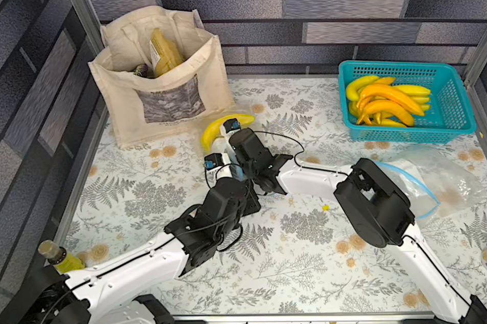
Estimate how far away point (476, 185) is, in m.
0.98
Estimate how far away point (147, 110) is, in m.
0.96
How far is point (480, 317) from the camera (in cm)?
66.1
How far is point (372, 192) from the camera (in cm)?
66.7
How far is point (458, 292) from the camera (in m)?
0.65
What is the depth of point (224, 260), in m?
0.86
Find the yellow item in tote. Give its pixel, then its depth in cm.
(170, 55), 95.6 cm
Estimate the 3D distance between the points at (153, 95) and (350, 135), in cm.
54.7
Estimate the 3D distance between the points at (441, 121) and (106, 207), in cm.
96.8
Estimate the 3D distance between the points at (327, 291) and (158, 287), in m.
0.38
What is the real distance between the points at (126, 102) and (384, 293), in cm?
75.6
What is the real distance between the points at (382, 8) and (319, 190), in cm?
64.5
